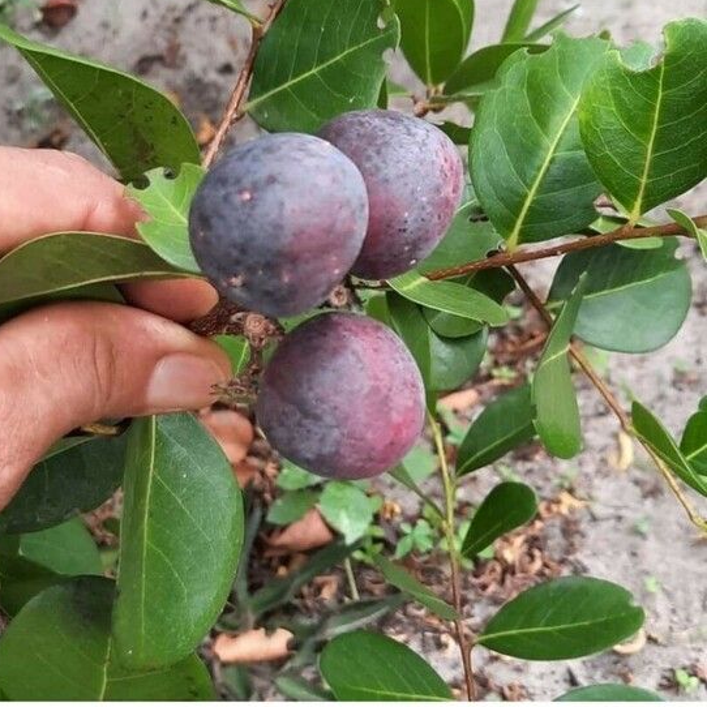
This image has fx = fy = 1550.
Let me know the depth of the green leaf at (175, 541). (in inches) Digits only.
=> 12.6
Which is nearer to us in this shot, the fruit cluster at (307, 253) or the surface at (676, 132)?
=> fruit cluster at (307, 253)
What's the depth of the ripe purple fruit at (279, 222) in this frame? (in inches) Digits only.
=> 9.9
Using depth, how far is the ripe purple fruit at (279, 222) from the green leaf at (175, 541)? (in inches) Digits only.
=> 3.7
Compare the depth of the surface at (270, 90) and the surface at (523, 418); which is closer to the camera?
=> surface at (270, 90)
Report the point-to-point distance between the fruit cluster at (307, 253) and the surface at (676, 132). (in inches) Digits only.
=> 3.8
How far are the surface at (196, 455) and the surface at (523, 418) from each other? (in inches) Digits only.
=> 4.1
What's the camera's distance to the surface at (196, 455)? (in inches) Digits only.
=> 13.1
